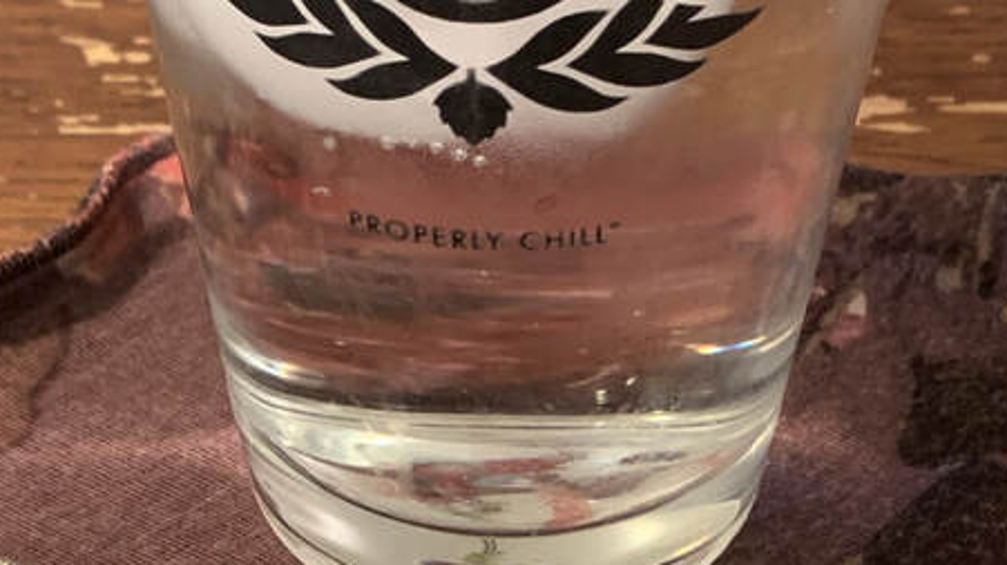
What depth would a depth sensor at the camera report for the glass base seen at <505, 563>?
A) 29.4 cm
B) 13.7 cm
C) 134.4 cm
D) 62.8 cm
A) 29.4 cm

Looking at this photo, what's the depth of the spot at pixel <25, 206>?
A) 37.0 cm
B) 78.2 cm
A) 37.0 cm

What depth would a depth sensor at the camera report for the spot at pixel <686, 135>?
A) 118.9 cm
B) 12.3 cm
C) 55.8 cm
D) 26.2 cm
D) 26.2 cm

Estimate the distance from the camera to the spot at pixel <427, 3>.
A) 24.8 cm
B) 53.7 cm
A) 24.8 cm

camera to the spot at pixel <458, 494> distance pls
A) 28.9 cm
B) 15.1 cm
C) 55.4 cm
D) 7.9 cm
A) 28.9 cm

